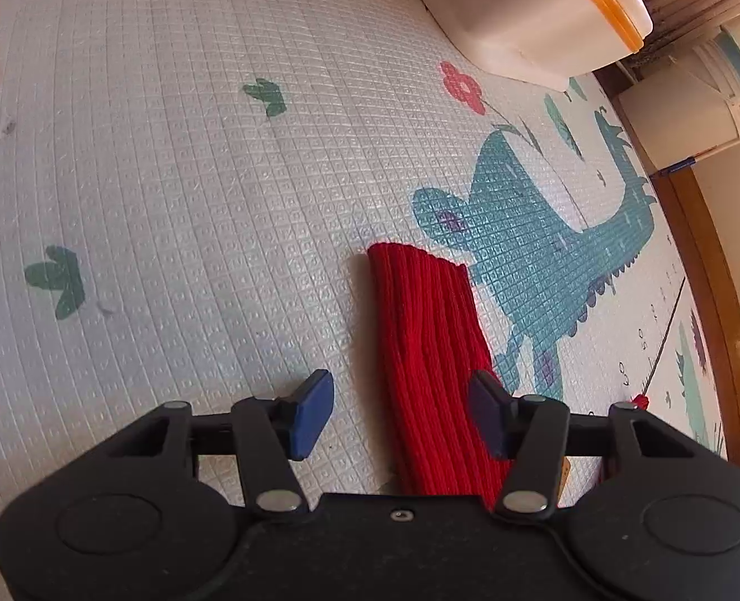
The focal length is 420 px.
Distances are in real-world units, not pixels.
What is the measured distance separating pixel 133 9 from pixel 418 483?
0.899ft

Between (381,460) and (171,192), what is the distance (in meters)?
0.143

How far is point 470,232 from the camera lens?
259 mm

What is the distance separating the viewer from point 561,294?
314mm

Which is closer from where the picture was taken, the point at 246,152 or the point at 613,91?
the point at 246,152

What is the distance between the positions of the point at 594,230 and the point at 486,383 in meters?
0.375

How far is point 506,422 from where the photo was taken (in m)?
0.098

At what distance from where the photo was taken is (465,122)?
0.302m

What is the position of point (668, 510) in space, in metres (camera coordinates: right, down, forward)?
(0.047, 0.035, 0.048)

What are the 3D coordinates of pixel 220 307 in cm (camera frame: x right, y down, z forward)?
(-5.7, 0.3, 15.2)

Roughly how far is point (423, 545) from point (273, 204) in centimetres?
15.6

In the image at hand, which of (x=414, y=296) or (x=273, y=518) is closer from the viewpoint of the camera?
(x=273, y=518)

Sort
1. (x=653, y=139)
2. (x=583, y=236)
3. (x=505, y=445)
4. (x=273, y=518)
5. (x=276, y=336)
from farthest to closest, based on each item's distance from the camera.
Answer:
(x=653, y=139), (x=583, y=236), (x=276, y=336), (x=505, y=445), (x=273, y=518)

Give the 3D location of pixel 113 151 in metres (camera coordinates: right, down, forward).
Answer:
(-0.105, -0.058, 0.138)

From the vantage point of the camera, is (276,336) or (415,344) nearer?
(276,336)

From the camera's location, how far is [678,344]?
552 mm

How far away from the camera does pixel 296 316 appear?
0.170 meters

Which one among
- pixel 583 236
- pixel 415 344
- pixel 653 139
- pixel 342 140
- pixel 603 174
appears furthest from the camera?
pixel 653 139

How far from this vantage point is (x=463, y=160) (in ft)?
0.923

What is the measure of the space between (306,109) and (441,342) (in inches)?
5.55

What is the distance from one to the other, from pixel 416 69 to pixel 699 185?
56.47 inches

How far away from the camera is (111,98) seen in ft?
0.458

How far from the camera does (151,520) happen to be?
0.174ft
